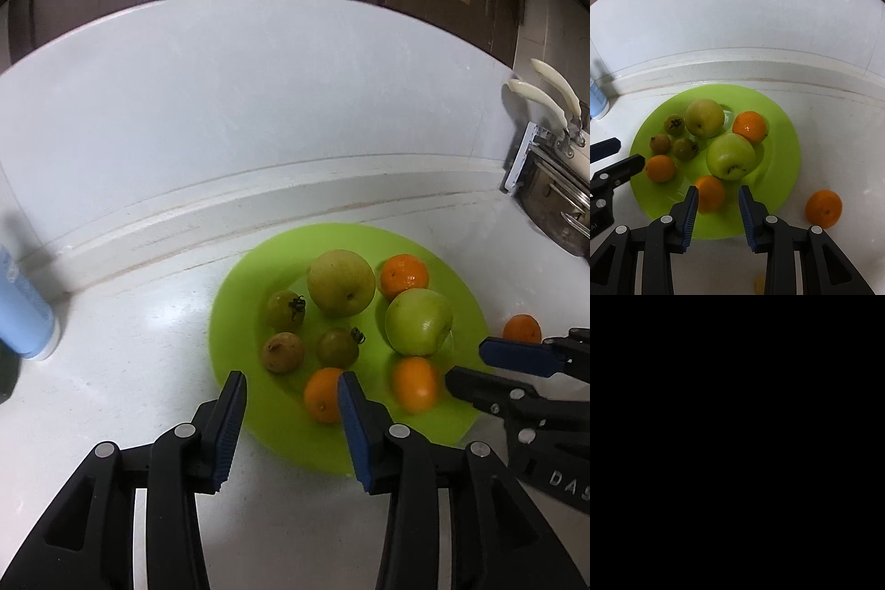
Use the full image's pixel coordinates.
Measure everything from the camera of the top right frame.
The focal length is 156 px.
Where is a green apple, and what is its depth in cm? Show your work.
Location: (731, 157)
Edge pixels: (709, 172), (750, 143)
Span in the image = sqrt((750 - 709)^2 + (172 - 143)^2) = 50 px
Actual span ≈ 4.8 cm
Depth = focal length * actual span / span in the image = 156 * 4.8 / 50 = 15.0 cm
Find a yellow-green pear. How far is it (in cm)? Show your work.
Location: (705, 117)
Edge pixels: (684, 118), (725, 118)
Span in the image = 725 - 684 = 41 px
Actual span ≈ 4.9 cm
Depth = focal length * actual span / span in the image = 156 * 4.9 / 41 = 18.6 cm
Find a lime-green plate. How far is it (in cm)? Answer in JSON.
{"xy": [781, 131], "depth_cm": 18.2}
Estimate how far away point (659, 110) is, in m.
0.227
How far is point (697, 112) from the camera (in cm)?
17.4
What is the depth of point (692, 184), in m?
0.175
